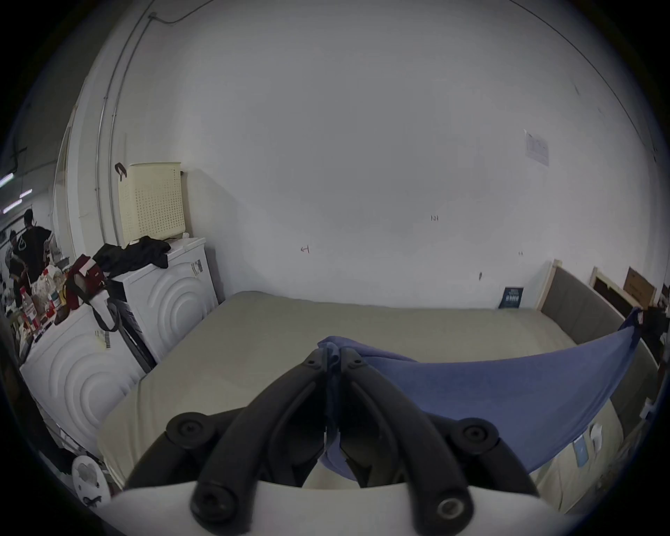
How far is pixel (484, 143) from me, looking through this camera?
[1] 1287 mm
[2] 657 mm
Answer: 2
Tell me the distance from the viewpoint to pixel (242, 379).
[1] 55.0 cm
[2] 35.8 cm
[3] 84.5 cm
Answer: 1
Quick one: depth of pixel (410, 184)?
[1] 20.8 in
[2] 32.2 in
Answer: 2
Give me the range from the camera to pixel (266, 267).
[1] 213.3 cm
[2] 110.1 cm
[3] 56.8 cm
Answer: 2
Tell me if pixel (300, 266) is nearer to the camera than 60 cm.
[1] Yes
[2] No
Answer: 2
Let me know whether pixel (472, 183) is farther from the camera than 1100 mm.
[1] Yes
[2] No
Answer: 2
